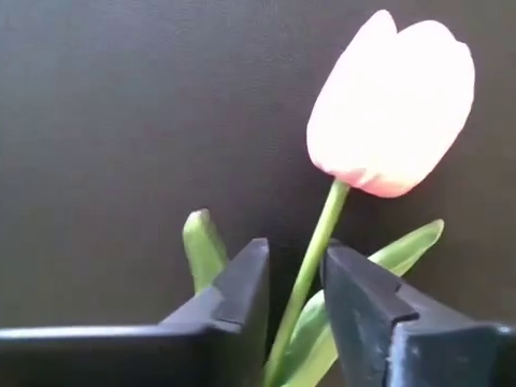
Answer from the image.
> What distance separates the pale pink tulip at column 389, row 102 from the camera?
About 9.0 centimeters
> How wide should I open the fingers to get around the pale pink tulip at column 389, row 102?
About 3.8 centimeters
